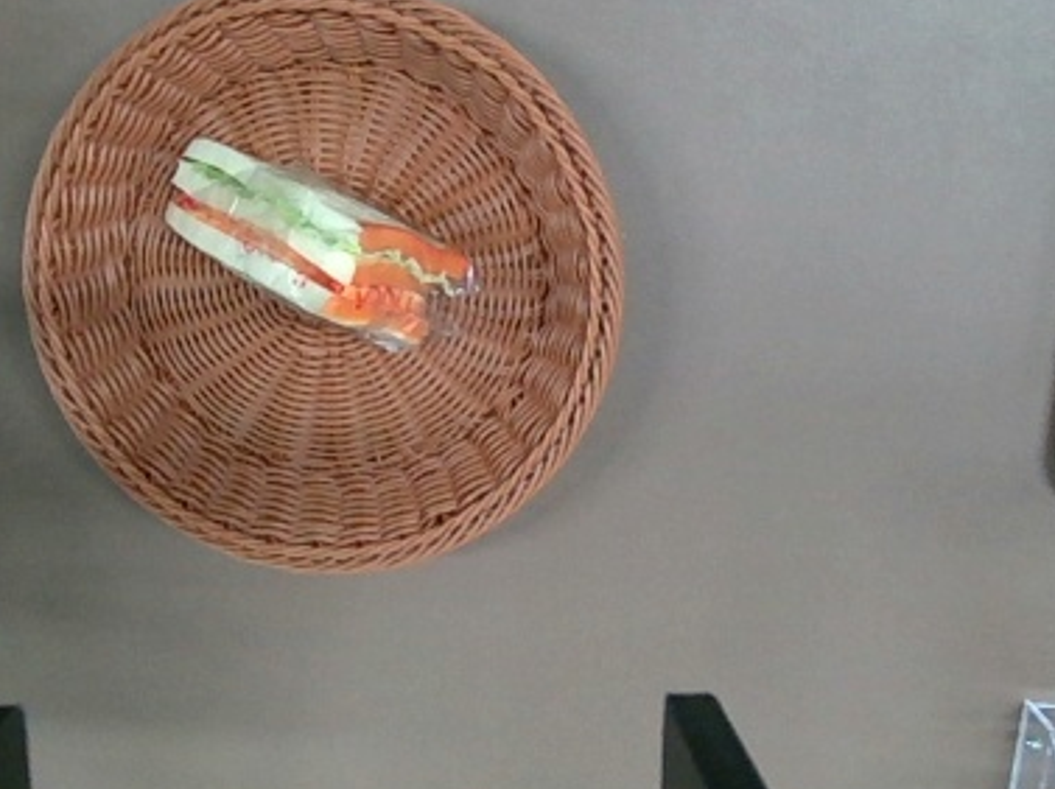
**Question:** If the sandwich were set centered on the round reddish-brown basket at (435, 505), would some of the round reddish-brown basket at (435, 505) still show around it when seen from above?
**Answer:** yes

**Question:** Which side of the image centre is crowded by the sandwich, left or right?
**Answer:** left

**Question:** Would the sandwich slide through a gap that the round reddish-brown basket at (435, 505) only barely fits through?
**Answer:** yes

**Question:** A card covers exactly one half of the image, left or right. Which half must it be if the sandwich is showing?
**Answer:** right

